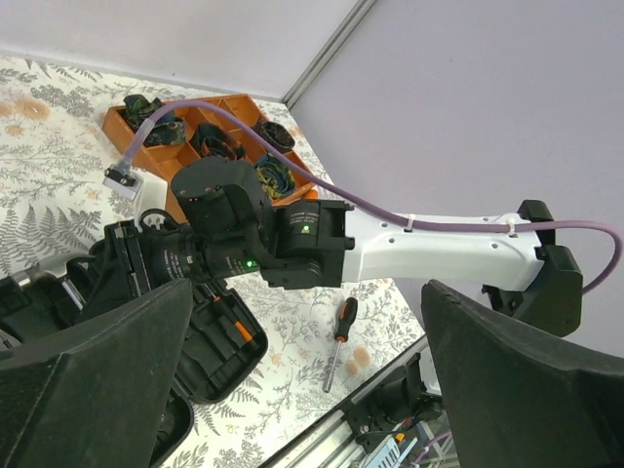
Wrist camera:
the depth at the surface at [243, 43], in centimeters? That's 82.1 centimeters.
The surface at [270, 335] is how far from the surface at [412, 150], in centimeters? Just about 55.4 centimeters.
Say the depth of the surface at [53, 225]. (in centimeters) I'd estimate 48.2 centimeters.
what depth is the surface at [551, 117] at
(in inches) Approximately 28.2 inches.
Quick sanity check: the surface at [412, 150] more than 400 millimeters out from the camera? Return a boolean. true
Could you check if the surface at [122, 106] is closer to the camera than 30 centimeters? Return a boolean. false
